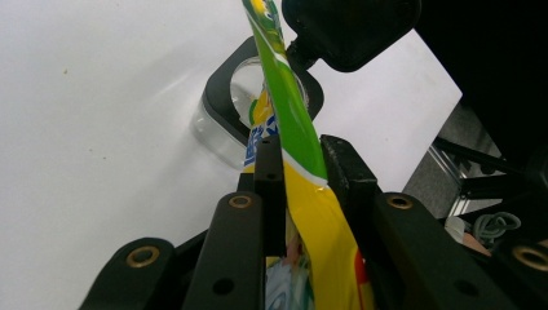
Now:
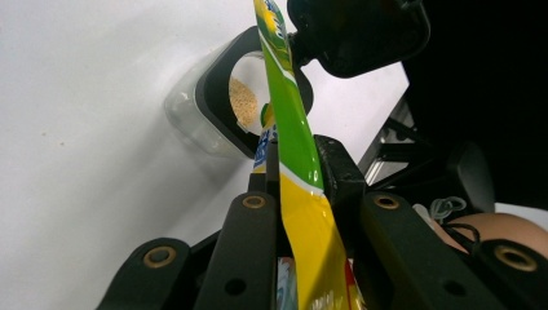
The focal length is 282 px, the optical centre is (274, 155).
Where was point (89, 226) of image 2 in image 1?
[123, 232]
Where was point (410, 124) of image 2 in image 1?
[497, 154]
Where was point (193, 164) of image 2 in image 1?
[219, 178]
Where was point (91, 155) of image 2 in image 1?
[127, 168]
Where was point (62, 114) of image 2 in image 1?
[106, 133]
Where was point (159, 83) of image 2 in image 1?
[187, 105]
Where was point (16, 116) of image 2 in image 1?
[71, 136]
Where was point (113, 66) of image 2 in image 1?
[148, 93]
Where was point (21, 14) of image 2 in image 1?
[82, 61]
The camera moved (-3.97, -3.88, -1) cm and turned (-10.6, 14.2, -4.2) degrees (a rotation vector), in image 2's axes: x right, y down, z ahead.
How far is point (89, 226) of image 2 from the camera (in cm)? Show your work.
Match in image 1: (123, 232)
Lens distortion: small
With the camera's turn undone = (123, 232) rotated by (10.6, -14.2, 4.2) degrees = (20, 171)
Shift in x = 20 − 89 = -69 px
Pixels from centre = 20 − 274 = -254 px
Depth = (focal length × move right − pixels from centre × move ahead) / shift = (282 × (-3.97) − (-254) × (-1)) / (-69) = (-1119.54 − 254) / (-69) = -1373.54 / (-69) = 19.9 cm
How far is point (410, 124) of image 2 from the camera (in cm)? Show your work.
Match in image 1: (497, 154)
Lens distortion: small
With the camera's turn undone = (497, 154) rotated by (10.6, -14.2, 4.2) degrees = (403, 117)
Shift in x = 403 − 410 = -7 px, too small to triangulate
Estimated depth ≈ 166.1 cm
